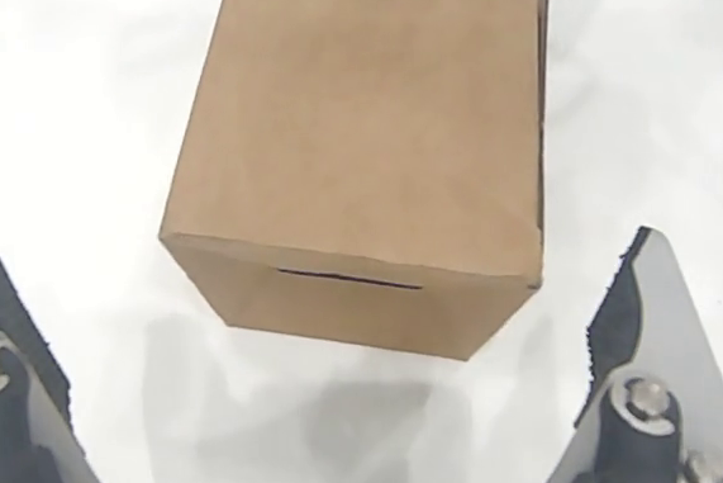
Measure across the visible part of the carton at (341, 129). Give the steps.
Physical size ≈ 7.3 cm
Endpoints: (190, 114), (542, 149)
Size in pixels = sqrt((542 - 190)^2 + (149 - 114)^2) = 354 px
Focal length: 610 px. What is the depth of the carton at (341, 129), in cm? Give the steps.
Depth = focal length * physical size / size in pixels = 610 * 7.3 / 354 = 12.6 cm
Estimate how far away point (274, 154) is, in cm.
12.5
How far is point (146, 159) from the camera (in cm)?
22.8
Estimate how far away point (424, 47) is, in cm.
13.6
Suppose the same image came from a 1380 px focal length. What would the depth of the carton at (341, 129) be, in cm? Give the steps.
Depth = focal length * physical size / size in pixels = 1380 * 7.3 / 354 = 28.5 cm
